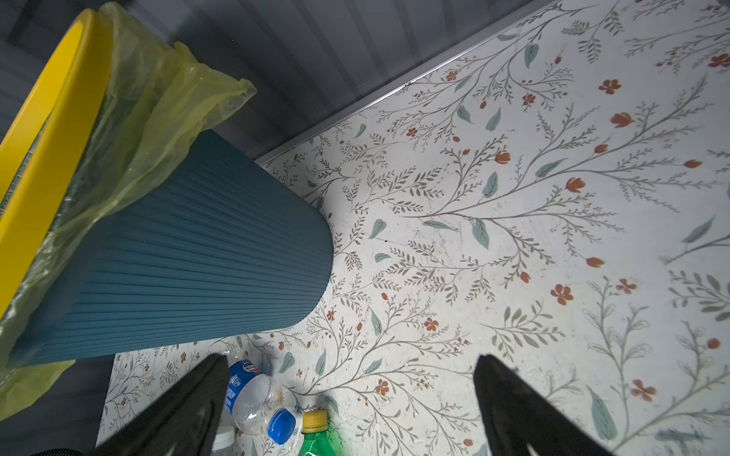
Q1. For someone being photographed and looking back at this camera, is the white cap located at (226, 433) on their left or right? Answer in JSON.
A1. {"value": "right"}

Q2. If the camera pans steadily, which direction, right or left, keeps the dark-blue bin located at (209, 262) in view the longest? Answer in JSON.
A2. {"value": "left"}

